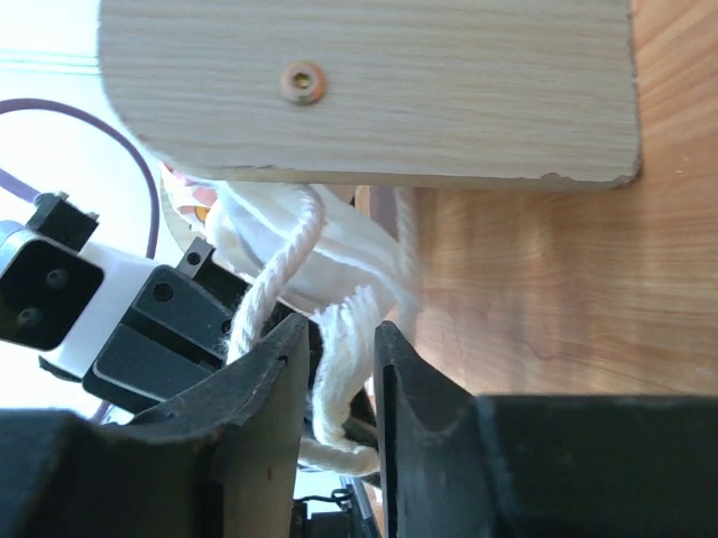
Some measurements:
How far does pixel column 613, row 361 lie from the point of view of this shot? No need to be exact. 0.15 m
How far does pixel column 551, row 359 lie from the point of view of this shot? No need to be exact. 0.19 m
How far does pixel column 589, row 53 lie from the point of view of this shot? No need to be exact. 0.14 m
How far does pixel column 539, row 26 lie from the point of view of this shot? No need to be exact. 0.14 m
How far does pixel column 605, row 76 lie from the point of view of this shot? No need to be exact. 0.14 m
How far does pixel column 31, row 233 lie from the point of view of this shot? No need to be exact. 0.18 m
